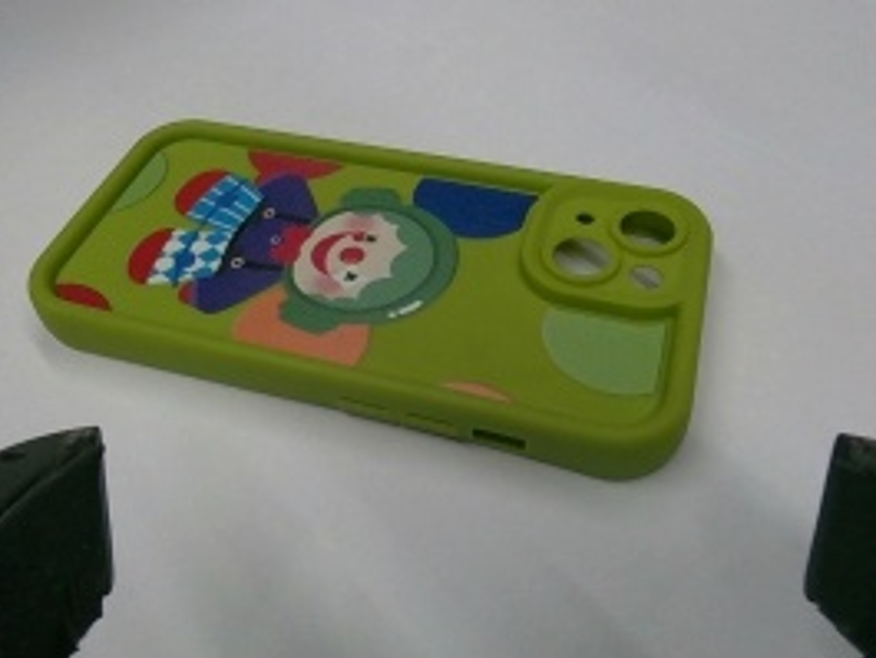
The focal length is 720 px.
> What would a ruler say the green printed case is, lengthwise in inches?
5.9 in.
